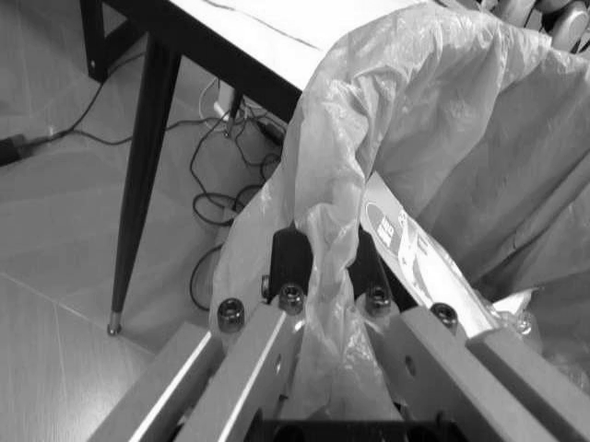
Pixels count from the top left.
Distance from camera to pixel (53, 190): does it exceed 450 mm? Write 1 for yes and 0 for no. 1
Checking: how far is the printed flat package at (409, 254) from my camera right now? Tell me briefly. Depth: 162 mm.
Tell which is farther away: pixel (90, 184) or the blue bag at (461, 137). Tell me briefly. Farther: pixel (90, 184)
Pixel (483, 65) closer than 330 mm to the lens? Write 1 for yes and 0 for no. 1
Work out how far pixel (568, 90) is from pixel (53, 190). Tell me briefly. Estimated: 1201 mm.
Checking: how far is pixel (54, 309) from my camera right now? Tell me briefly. About 803 mm from the camera.
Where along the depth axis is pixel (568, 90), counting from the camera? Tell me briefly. Maybe 157 mm.
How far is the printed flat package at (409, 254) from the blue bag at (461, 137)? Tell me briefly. Looks like 57 mm.
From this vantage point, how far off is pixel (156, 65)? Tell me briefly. It's roughly 401 mm from the lens.
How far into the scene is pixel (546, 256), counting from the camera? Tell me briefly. It's roughly 191 mm from the lens.
